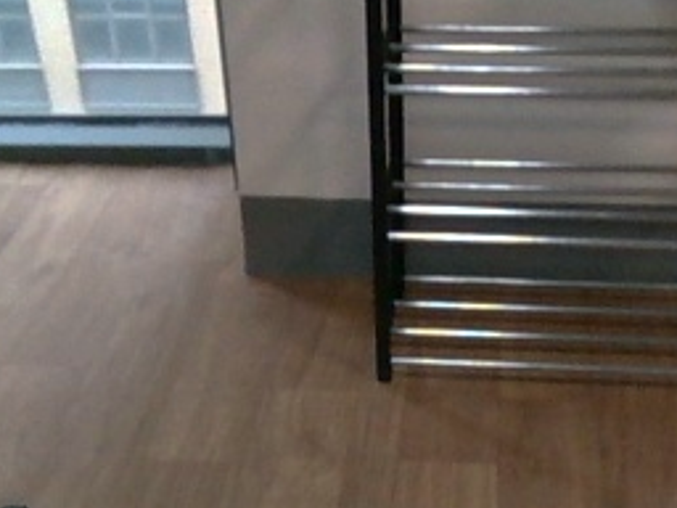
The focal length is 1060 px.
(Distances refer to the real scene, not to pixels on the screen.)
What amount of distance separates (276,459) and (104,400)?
21.5 cm

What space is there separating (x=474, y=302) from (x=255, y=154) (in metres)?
0.317

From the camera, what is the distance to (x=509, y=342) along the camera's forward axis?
118.2cm

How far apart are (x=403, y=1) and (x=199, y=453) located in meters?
0.537

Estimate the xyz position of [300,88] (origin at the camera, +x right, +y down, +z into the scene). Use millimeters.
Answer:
(-43, -189, 1226)

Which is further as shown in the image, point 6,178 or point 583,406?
point 6,178

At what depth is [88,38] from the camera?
1.813 meters

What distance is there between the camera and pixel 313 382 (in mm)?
1132

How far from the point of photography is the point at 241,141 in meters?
1.273

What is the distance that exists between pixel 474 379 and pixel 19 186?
0.800m

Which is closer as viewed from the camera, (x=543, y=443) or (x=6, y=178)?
(x=543, y=443)

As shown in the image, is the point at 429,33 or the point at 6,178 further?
the point at 6,178

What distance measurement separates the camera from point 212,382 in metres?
1.141

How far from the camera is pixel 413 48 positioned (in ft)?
3.759

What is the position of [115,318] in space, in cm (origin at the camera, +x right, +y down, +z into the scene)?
(-26.4, 7.8, 126.0)

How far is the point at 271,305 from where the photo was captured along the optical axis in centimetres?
127.3

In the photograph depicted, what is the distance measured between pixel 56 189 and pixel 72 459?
619 mm

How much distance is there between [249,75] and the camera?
4.031 ft

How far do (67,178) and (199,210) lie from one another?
0.236 meters

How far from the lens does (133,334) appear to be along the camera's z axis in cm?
123.0

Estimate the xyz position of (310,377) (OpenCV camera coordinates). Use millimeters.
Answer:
(-30, 134, 1142)
